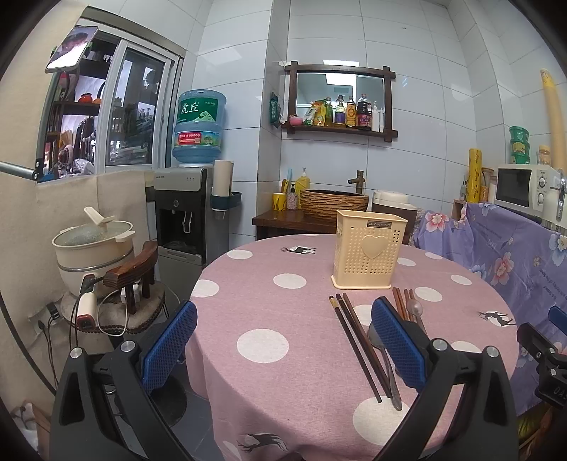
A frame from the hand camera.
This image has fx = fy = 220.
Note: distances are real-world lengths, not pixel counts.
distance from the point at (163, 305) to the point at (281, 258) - 0.40 m
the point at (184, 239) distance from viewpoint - 1.02 m
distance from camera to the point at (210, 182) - 0.95 m
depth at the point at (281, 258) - 0.58 m
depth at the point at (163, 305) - 0.58 m
